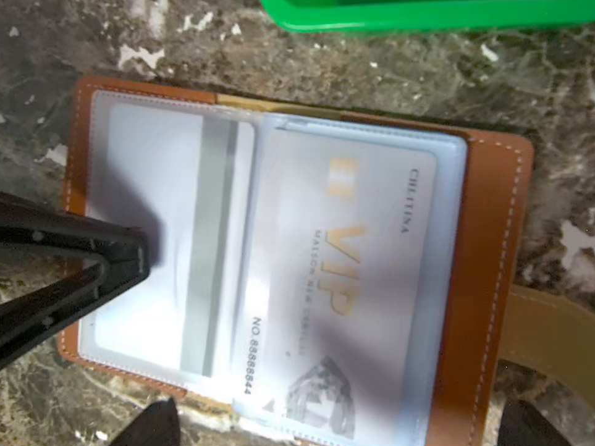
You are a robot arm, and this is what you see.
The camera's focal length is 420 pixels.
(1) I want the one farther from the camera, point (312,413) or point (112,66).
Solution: point (112,66)
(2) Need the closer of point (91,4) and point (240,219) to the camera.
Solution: point (240,219)
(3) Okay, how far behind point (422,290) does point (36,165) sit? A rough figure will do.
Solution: around 55 millimetres
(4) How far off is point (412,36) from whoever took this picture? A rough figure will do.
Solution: around 124 millimetres
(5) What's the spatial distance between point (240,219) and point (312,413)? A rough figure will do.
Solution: around 63 millimetres
